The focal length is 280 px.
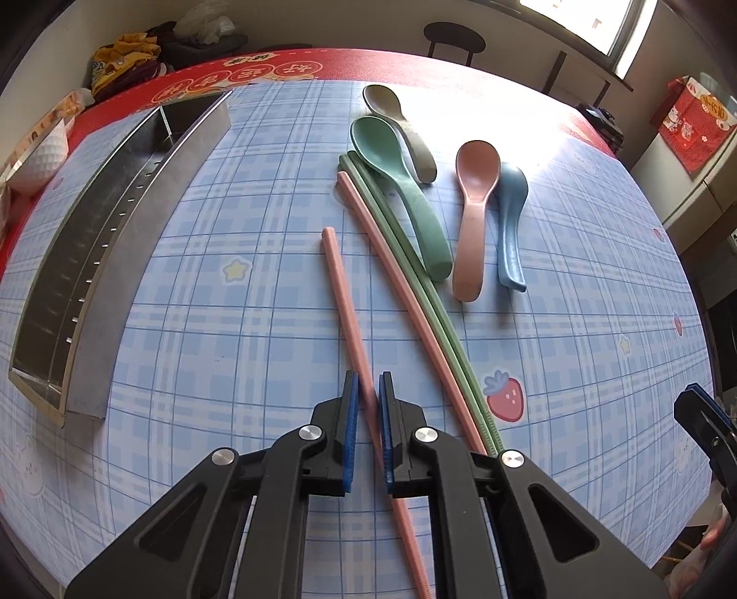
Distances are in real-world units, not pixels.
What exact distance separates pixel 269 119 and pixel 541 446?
336 mm

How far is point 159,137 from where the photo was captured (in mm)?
193

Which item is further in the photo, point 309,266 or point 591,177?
point 591,177

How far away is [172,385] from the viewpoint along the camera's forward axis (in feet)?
0.387

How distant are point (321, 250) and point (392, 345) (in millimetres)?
67

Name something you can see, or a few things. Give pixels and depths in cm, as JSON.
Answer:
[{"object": "lone pink chopstick", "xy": [343, 304], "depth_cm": 14.2}]

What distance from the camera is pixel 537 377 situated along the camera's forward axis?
0.138 meters

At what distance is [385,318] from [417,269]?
0.033 m

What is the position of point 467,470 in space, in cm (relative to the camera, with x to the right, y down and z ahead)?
(2.7, 4.4, 6.3)

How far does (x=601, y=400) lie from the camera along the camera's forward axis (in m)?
0.134

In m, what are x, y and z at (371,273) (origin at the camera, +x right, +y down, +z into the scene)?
(0.003, -0.018, 0.155)

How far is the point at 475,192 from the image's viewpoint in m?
0.175

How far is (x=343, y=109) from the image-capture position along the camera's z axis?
0.771 feet

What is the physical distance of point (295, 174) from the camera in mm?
185

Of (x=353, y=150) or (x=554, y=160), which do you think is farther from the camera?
(x=554, y=160)

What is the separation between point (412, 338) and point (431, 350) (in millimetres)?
11

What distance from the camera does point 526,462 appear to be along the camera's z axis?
0.199ft

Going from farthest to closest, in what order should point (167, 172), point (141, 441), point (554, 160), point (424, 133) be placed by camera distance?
point (554, 160) > point (424, 133) > point (167, 172) > point (141, 441)
